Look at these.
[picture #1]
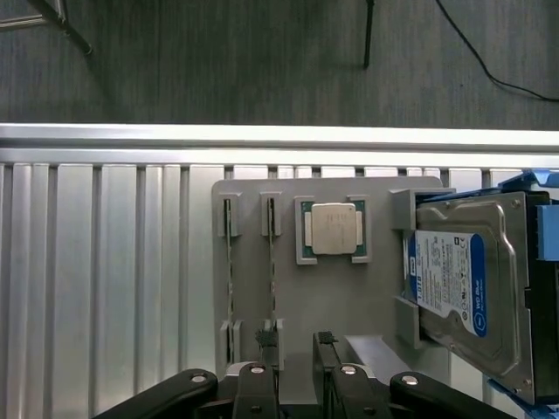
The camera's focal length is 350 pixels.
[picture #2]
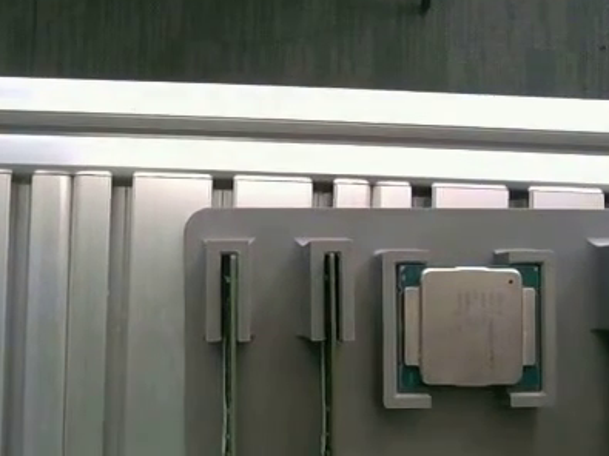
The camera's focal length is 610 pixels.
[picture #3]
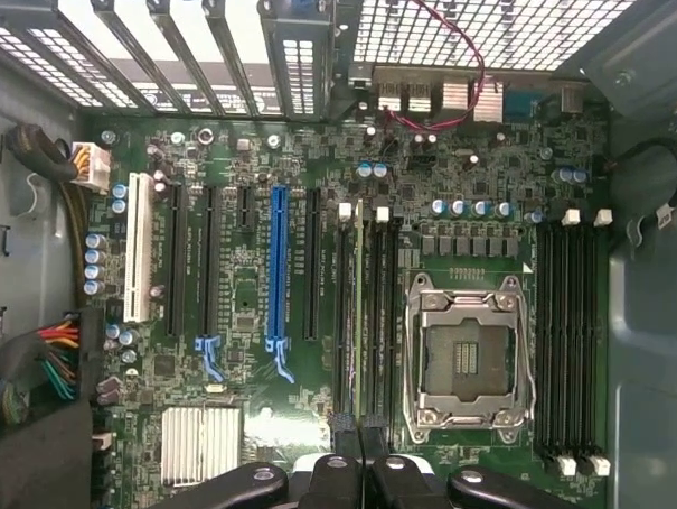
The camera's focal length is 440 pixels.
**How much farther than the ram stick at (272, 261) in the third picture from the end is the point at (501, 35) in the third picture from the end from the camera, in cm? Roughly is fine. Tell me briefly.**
by 91 centimeters

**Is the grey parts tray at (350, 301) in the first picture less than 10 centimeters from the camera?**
No.

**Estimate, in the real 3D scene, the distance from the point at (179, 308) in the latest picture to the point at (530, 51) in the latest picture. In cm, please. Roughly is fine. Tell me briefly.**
Roughly 24 centimeters in a straight line.

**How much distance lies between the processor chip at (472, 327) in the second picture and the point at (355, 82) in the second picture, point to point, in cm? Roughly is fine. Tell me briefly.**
Around 96 centimeters, point to point.

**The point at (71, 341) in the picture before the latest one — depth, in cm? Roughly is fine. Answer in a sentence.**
I'd estimate 23 centimeters.

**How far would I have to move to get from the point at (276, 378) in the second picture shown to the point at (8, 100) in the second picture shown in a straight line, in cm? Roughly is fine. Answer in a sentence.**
I'd say 15 centimeters.

